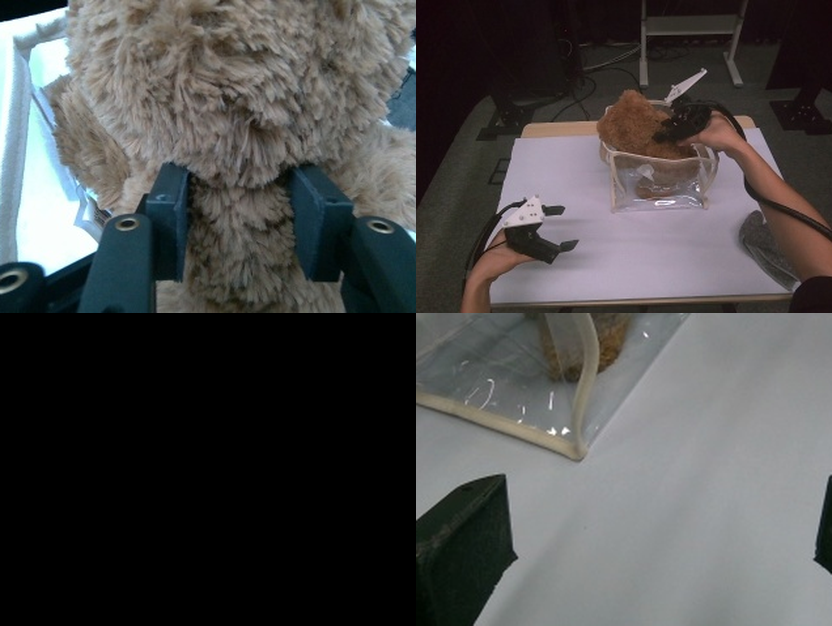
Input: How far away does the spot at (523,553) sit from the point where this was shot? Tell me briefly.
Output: The camera depth at the spot at (523,553) is 212 millimetres.
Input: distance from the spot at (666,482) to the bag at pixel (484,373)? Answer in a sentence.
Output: The spot at (666,482) and the bag at pixel (484,373) sit about 193 millimetres from each other.
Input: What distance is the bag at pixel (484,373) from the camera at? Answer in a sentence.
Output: The range from the camera to the bag at pixel (484,373) is 322 millimetres.
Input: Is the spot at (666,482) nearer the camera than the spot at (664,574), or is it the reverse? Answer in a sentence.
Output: Between the spot at (666,482) and the spot at (664,574), the lens is nearest to the spot at (664,574).
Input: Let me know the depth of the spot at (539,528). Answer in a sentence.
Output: The distance from the camera to the spot at (539,528) is 223 millimetres.
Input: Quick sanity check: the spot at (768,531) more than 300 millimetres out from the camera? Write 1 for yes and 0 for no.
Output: 0
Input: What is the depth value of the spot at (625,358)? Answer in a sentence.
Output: From the look of it, the spot at (625,358) is 329 millimetres from the camera.
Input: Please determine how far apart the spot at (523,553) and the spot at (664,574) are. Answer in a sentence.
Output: The distance of the spot at (523,553) from the spot at (664,574) is about 81 millimetres.
